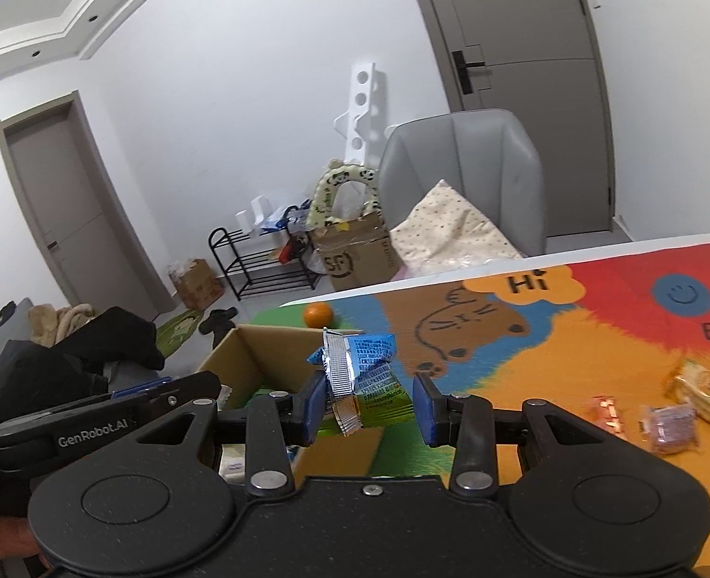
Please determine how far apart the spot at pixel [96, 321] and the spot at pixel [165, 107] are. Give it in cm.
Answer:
149
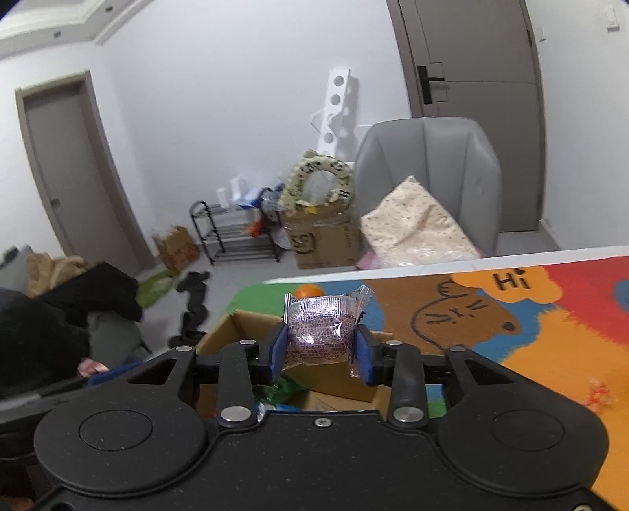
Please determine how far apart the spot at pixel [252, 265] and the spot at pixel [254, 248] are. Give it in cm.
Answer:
14
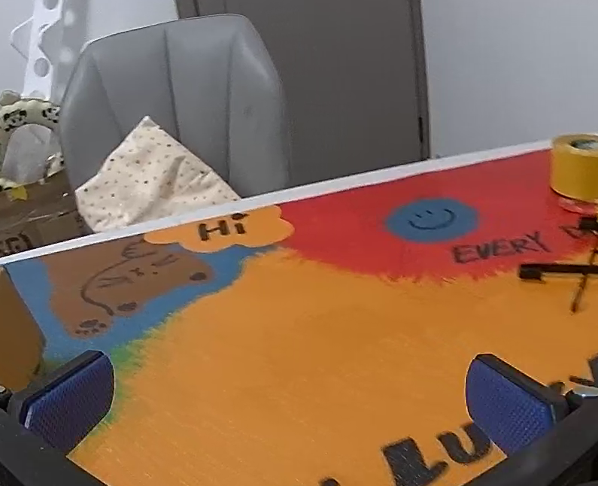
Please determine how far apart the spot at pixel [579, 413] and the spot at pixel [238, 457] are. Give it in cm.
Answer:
28
